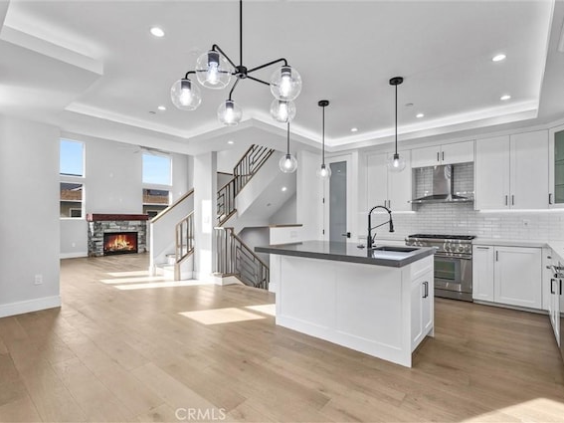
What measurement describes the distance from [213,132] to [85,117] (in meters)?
1.79

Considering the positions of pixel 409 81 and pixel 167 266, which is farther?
pixel 167 266

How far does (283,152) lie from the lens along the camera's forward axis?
6949 mm

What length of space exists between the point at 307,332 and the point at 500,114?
4.00 m

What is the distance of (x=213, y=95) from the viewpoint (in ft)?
12.9

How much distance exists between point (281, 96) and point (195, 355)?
2.38m

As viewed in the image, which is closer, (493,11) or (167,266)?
(493,11)

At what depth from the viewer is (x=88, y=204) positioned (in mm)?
10082

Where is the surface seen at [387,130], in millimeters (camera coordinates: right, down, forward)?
(1853, -1417, 5419)

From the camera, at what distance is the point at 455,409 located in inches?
80.6

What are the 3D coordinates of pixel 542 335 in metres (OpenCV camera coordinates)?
(2.82, 1.35, 3.33)

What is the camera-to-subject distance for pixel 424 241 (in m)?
5.09

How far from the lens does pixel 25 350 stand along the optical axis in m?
2.97

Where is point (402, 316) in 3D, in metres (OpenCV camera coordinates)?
(1.04, 0.90, 2.66)

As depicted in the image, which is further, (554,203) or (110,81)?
(554,203)

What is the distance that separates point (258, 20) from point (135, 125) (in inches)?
128

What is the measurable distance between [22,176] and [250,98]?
3.21 m

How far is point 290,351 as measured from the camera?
2.92 meters

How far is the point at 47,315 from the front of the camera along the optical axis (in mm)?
4060

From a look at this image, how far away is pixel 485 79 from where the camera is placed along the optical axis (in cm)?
340

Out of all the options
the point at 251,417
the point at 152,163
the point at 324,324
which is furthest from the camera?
the point at 152,163

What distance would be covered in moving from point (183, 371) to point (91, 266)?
6.97m

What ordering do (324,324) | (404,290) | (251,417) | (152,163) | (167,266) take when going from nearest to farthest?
(251,417)
(404,290)
(324,324)
(167,266)
(152,163)
